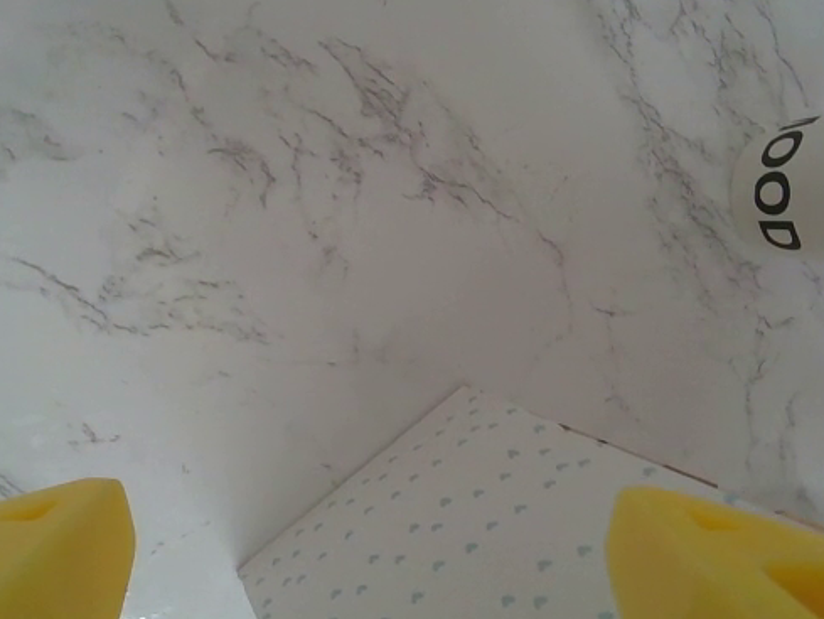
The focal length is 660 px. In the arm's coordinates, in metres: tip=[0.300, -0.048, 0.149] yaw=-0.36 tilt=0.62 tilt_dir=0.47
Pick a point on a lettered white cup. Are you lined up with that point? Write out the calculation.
Lettered white cup: pixel (818, 188)
Where the gripper would land if lowered straight down: (195, 375)
Offset right in the image ≈ 0.251 m
Offset up in the image ≈ 0.072 m
Image right, in the arm's axes = (cos(yaw), sin(yaw)) = (cos(-0.36), sin(-0.36)) = (0.936, -0.352)
Image up, in the arm's axes = (-sin(yaw), cos(yaw)) = (0.352, 0.936)
Move = offset right × image right + offset up × image up = 0.251 × (0.936, -0.352) + 0.072 × (0.352, 0.936) = (0.260, -0.021) m
New position = tip + move = (0.300, -0.048) + (0.260, -0.021) = (0.560, -0.069) m
Length of the move = √(0.260² + (-0.021)²) = 0.261 m
Lined up (within 0.02 m)? 0.261 ≥ 0.02, so no
